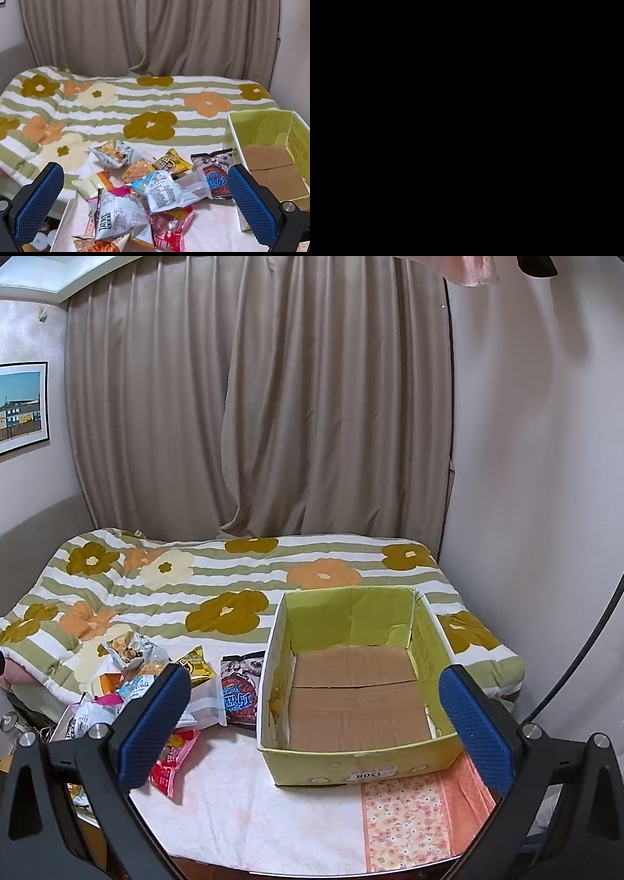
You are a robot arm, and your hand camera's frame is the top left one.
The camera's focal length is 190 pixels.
<question>In this picture, how far from the camera is the dark bag at (214, 175) in cm? Use a full sentence.</question>
<answer>The range from the camera to the dark bag at (214, 175) is 43.8 centimeters.</answer>
<question>Between point (261, 119) and point (124, 239), which is nearer the lens? Use a full sentence.</question>
<answer>When point (124, 239) and point (261, 119) are compared by distance to the camera, the closer is point (124, 239).</answer>
<question>how far is it point (89, 26) to the dark bag at (214, 175)
In cm, please. Use a full sentence.</question>
<answer>The actual distance between point (89, 26) and the dark bag at (214, 175) is close to 149.4 centimeters.</answer>
<question>Let me know the depth of point (48, 88). In cm, please. Use a full sentence.</question>
<answer>From where the picture was taken, point (48, 88) is about 122.8 centimeters away.</answer>
<question>Point (299, 163) — depth in cm? Use a full sentence.</question>
<answer>Point (299, 163) has a depth from the camera of 46.4 centimeters.</answer>
